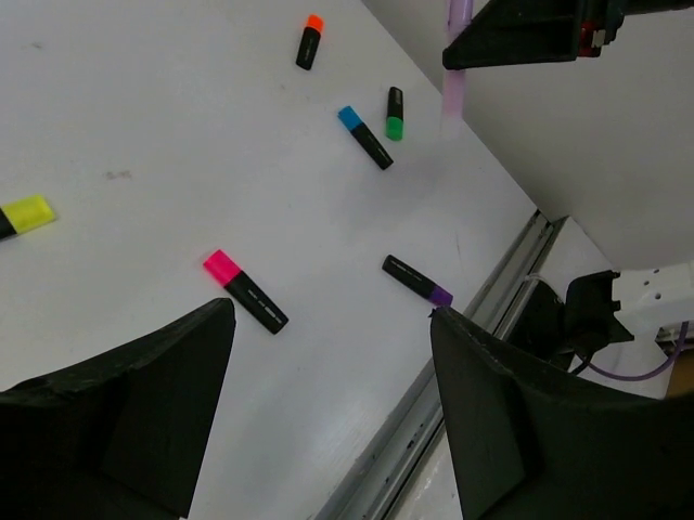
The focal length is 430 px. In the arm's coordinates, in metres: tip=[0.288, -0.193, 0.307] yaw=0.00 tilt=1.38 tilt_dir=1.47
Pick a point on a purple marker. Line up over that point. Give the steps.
Purple marker: pixel (398, 270)
Spot straight below the gripper: (192, 414)
Gap right in the image ≈ 0.221 m
Gap up in the image ≈ 0.190 m
Image right, in the arm's axes = (cos(yaw), sin(yaw)) = (cos(0.00), sin(0.00)) = (1.000, 0.000)
Image up, in the arm's axes = (-sin(yaw), cos(yaw)) = (0.000, 1.000)
Move = gap right × image right + gap up × image up = 0.221 × (1.000, 0.000) + 0.190 × (0.000, 1.000) = (0.221, 0.190) m
Target = tip + move = (0.288, -0.193) + (0.221, 0.190) = (0.509, -0.003) m
Distance to move = √(0.221² + 0.190²) = 0.291 m
Already lined up (within 0.02 m)? 0.291 ≥ 0.02, so no
